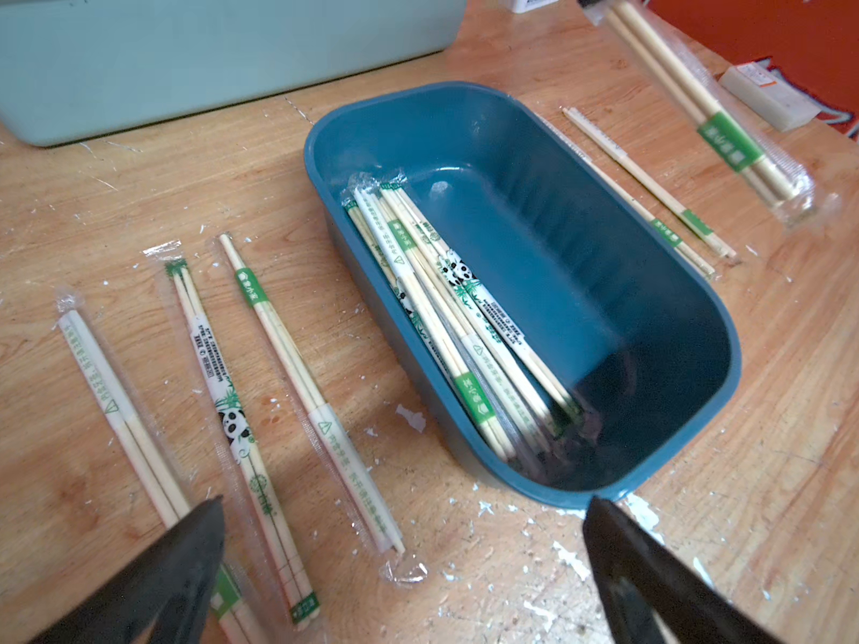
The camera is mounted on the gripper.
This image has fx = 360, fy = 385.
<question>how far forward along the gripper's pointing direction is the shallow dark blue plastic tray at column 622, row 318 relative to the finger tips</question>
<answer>Something like 5.9 in.</answer>
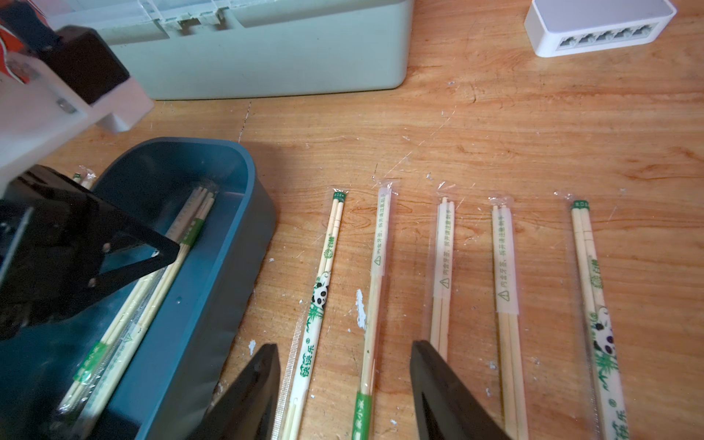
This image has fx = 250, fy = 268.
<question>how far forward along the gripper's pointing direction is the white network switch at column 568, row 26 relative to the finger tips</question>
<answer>Something like 9.3 in.</answer>
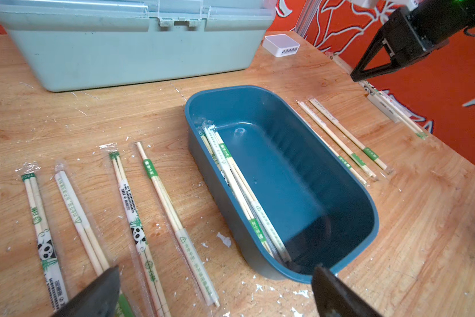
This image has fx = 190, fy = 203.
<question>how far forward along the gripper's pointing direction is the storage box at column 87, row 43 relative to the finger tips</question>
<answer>Something like 9.2 in.</answer>
